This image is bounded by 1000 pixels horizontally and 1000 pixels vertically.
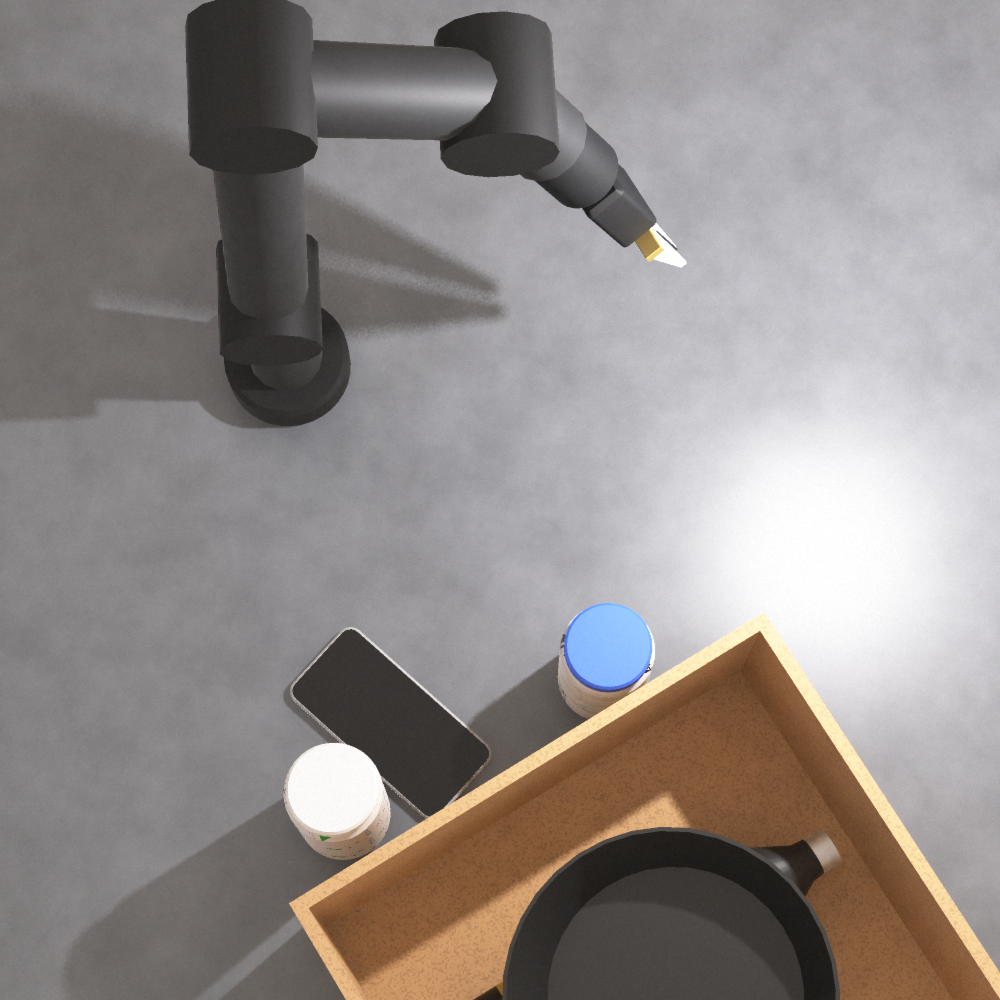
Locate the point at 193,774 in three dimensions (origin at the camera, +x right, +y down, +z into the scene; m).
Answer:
(-0.239, 0.214, 2.017)

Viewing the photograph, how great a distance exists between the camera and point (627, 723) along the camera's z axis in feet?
6.288

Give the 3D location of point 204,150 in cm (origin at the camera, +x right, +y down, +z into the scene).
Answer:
(-17.4, -20.6, 152.4)

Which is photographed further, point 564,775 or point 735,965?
point 564,775

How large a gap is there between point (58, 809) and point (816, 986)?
60.5cm

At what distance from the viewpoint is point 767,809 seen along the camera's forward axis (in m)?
2.005

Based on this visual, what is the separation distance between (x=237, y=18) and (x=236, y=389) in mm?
583

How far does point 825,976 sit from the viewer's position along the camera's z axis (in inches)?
71.66

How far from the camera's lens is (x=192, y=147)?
1519 millimetres

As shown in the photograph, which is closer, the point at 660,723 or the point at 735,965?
the point at 735,965

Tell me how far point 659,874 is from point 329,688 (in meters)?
0.314

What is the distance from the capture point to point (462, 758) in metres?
2.010

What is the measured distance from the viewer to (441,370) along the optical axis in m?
2.095

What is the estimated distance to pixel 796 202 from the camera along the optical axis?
2128mm

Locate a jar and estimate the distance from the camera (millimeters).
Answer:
[337,801], 1861 millimeters

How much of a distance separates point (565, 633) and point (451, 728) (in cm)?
15.1

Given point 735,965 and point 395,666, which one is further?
point 395,666

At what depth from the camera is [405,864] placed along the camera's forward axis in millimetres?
1918
